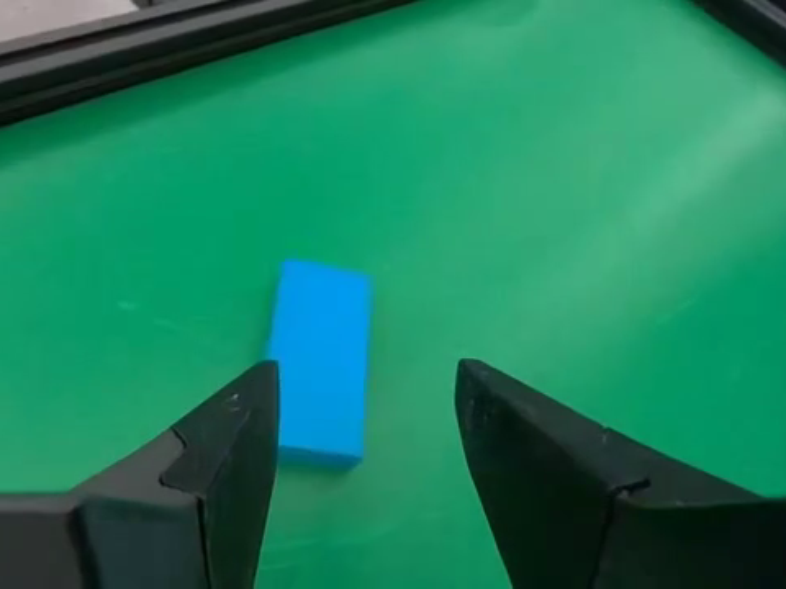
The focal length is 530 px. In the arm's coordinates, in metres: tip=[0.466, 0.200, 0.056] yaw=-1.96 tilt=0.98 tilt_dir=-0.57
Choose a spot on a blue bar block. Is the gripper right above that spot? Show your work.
Blue bar block: at (323, 360)
Where the gripper would land: (319, 448)
Offset right in the picture: about 0.001 m
Offset up in the picture: about 0.025 m
Picture right, in the arm's axes = (cos(yaw), sin(yaw)) = (cos(-1.96), sin(-1.96)) = (-0.379, -0.925)
Picture up, in the arm's axes = (-sin(yaw), cos(yaw)) = (0.925, -0.379)
Move = offset right * picture right + offset up * picture up = 0.001 * (-0.379, -0.925) + 0.025 * (0.925, -0.379) = (0.023, -0.010) m
Target = tip + move = (0.466, 0.200) + (0.023, -0.010) = (0.489, 0.190) m
Length of the move = sqrt(0.023^2 + (-0.010)^2) = 0.025 m
Lined up (within 0.02 m)? 0.025 >= 0.02, so no
